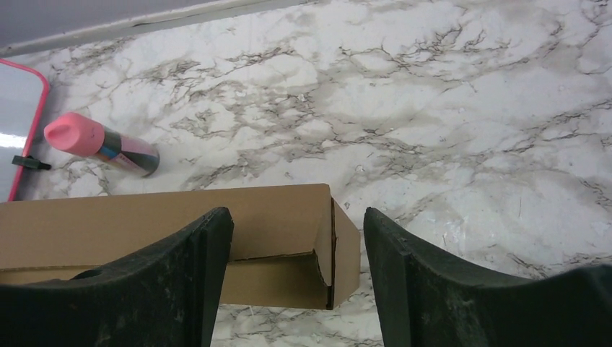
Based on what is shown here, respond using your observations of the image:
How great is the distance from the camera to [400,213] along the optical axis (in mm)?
342

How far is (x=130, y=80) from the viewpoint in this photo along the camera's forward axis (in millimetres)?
478

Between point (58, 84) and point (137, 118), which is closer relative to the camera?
point (137, 118)

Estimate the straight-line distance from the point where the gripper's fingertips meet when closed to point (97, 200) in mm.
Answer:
152

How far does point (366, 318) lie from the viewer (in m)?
0.325

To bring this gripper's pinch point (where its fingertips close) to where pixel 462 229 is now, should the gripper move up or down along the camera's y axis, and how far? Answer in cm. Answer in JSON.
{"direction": "down", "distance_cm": 3.7}

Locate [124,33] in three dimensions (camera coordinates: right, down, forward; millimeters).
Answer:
(-301, -232, 508)

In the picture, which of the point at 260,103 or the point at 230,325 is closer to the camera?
the point at 230,325

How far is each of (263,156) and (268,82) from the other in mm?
104

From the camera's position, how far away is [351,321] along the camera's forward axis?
32.8 centimetres

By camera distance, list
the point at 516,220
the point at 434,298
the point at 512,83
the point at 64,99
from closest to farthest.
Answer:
the point at 434,298 → the point at 516,220 → the point at 512,83 → the point at 64,99

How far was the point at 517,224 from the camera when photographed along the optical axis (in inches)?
12.34

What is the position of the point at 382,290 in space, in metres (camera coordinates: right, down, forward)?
(0.027, 0.042, 0.113)

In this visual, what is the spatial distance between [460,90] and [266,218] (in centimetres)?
29.9

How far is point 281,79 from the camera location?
16.41 inches

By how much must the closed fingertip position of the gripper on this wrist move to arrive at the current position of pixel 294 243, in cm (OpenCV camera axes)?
(-0.2, 1.4, 0.3)

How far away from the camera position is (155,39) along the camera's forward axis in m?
0.488

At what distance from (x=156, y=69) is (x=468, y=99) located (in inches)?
17.13

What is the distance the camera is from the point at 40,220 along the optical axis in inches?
8.16

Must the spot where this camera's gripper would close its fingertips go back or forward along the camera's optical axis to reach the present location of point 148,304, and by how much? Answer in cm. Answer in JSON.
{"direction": "back", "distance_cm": 7.7}

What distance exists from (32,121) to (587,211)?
2.339ft

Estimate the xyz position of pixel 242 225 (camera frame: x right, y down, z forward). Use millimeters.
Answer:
(-36, 27, 169)

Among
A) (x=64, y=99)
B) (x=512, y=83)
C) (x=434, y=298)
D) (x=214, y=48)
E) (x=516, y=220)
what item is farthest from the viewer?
(x=64, y=99)

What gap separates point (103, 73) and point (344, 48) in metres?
0.385

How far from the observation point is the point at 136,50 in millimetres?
491

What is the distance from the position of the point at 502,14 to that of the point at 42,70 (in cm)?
70.6

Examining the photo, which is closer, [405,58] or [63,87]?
[405,58]
